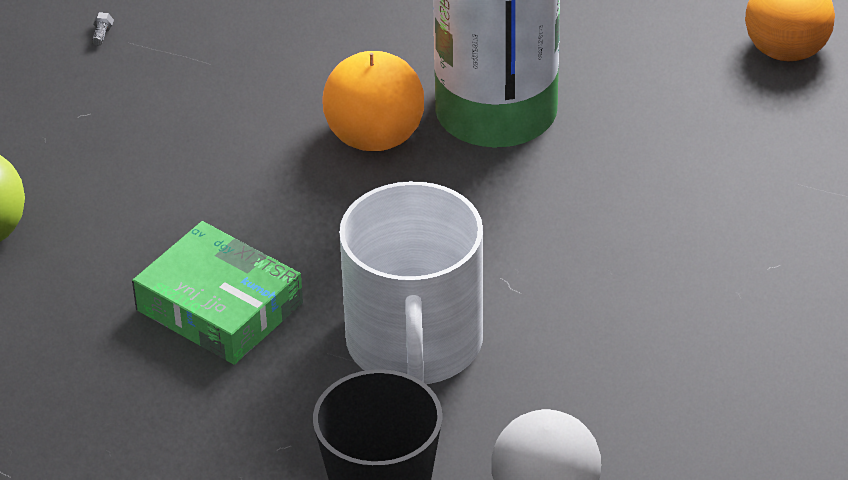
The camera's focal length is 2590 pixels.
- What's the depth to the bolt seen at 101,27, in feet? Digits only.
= 6.3
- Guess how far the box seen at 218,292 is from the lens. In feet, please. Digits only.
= 5.5
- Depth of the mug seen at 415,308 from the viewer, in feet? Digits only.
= 5.2
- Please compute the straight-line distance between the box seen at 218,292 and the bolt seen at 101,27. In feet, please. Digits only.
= 1.0
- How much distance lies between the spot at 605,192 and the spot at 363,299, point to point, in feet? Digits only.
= 0.8
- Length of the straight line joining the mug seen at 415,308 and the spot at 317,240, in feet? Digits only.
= 0.6
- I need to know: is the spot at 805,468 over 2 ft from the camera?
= yes
